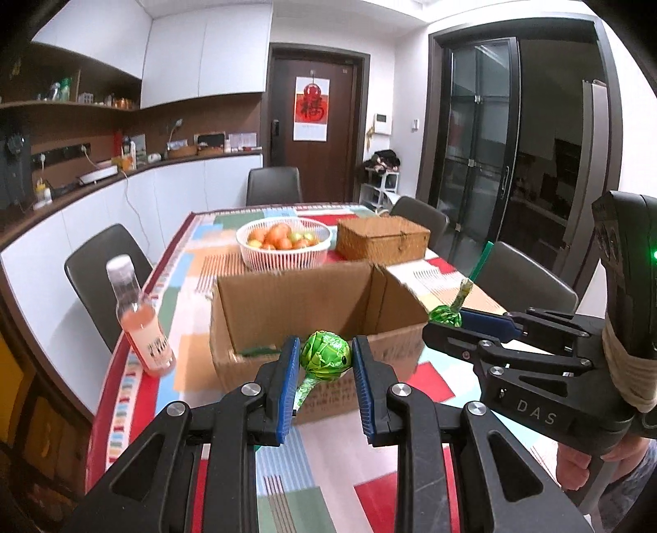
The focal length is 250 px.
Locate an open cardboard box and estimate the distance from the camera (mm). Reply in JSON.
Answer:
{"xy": [316, 304], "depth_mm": 375}

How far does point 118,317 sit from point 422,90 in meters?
2.370

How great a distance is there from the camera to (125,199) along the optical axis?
1.092 metres

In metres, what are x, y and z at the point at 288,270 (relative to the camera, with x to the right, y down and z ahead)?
(-0.050, -0.011, 0.335)

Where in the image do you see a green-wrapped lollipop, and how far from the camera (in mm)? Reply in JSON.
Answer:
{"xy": [325, 354], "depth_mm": 114}

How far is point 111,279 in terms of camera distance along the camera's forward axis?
0.779ft

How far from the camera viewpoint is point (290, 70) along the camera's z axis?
177.9cm

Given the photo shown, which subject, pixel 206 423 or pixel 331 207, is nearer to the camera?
pixel 206 423

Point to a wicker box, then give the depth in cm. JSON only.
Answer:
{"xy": [382, 242], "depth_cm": 64.2}

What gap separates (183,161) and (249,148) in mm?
559

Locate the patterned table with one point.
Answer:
(377, 495)

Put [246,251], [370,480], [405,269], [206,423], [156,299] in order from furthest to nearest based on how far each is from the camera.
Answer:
[405,269]
[246,251]
[156,299]
[370,480]
[206,423]

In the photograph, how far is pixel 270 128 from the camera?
6.580 ft

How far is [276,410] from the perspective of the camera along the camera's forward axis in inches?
2.79

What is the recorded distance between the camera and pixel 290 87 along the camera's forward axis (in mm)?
1877

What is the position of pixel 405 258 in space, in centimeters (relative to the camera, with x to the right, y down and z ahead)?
(23.1, -6.1, 70.9)

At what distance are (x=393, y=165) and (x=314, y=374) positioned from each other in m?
2.411

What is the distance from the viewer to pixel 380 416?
0.224ft

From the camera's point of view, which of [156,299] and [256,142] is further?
[256,142]

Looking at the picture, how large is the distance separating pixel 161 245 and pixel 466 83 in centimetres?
272.8

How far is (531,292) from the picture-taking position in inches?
22.00
